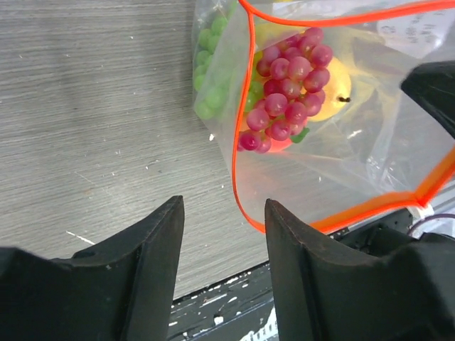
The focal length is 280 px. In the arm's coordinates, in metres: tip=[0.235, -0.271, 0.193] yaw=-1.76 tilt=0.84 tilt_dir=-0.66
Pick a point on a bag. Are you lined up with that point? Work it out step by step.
Bag: pixel (350, 152)
Where the gripper would land if it went straight down: (152, 164)
Gap right in the image ≈ 0.301 m
Gap up in the image ≈ 0.005 m
Image right, in the arm's axes = (cos(yaw), sin(yaw)) = (cos(-1.76), sin(-1.76)) = (-0.188, -0.982)
Image up, in the arm's axes = (-sin(yaw), cos(yaw)) = (0.982, -0.188)
Move = gap right × image right + gap up × image up = 0.301 × (-0.188, -0.982) + 0.005 × (0.982, -0.188) = (-0.052, -0.297) m
New position = tip + move = (0.235, -0.271) + (-0.052, -0.297) = (0.183, -0.568) m
Distance to move = √((-0.052)² + (-0.297)²) = 0.302 m
Lined up (within 0.02 m)? 0.302 ≥ 0.02, so no
